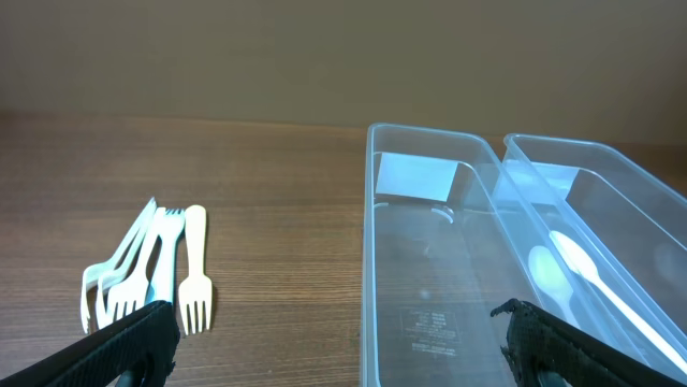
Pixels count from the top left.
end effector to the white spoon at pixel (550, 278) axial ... 16 centimeters
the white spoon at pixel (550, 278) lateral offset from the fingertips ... right 17 centimeters
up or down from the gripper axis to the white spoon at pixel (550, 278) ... down
